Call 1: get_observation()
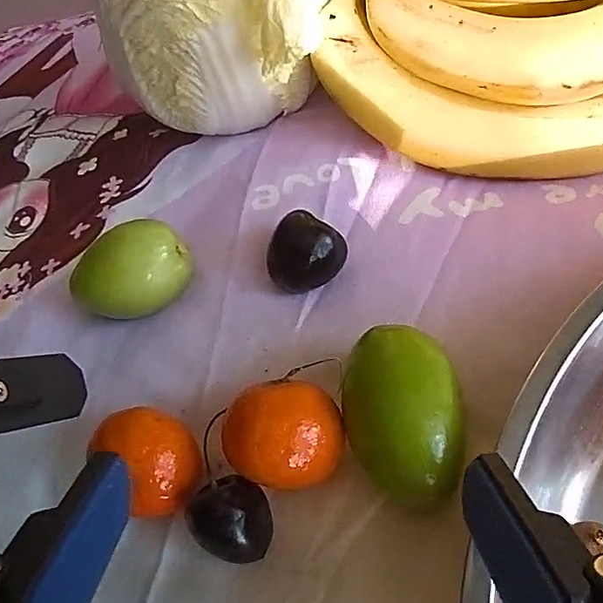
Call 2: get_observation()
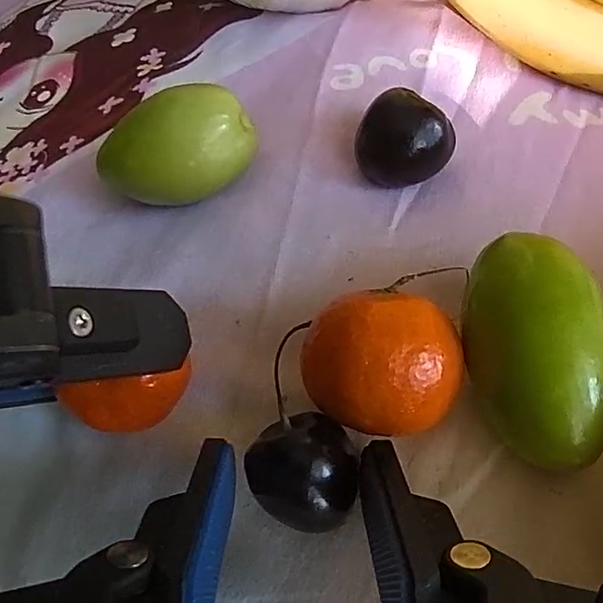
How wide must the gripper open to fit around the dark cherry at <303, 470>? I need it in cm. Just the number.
2.5

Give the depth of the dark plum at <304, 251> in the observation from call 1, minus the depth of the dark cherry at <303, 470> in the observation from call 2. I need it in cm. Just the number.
8.4

